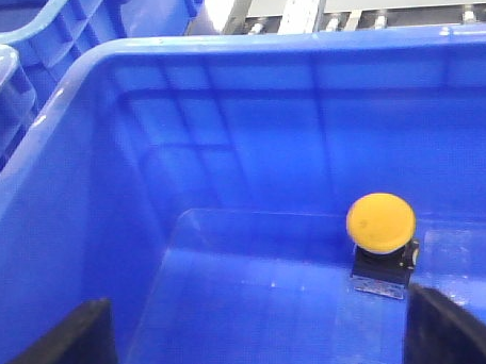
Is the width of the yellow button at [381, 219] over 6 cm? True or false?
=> False
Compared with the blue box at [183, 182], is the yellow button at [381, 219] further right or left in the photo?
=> Right
